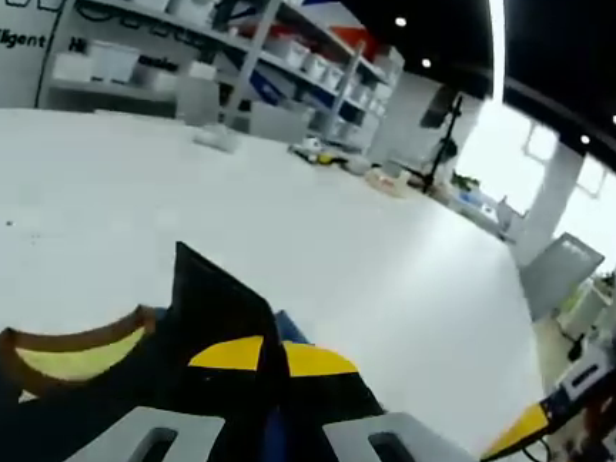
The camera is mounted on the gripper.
dist the spot at pixel <350, 188> to the spot at pixel <200, 53>? (Unit: cm)
Answer: 232.2cm
How far is it from the spot at pixel <458, 230> over to the spot at pixel <121, 350>? (Unit: cm)
Answer: 124.9cm
Estimate the camera's range to the spot at pixel <121, 350>. (Unit: cm)
Answer: 17.7cm
